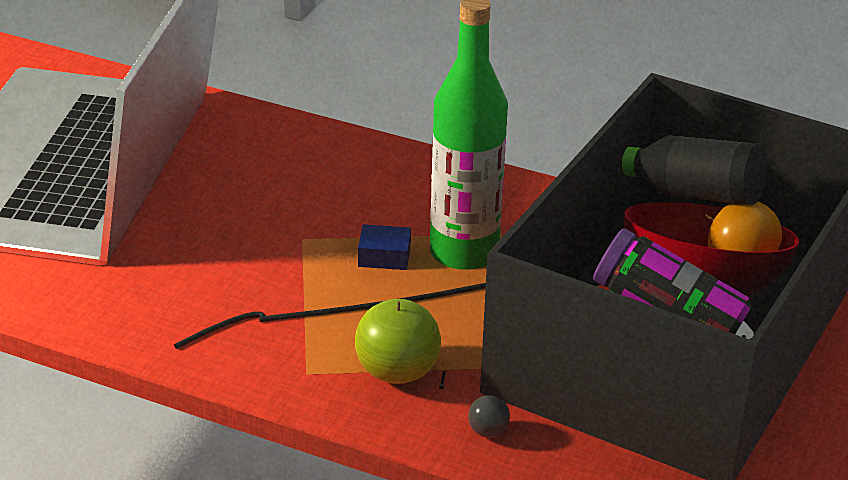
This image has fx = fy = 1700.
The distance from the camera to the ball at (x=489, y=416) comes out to 1.59 m.
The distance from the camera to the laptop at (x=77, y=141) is 1.98 m.
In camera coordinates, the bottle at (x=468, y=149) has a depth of 1.73 m.
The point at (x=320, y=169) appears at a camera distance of 1.97 m.
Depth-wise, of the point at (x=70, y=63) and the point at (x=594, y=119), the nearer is the point at (x=70, y=63).
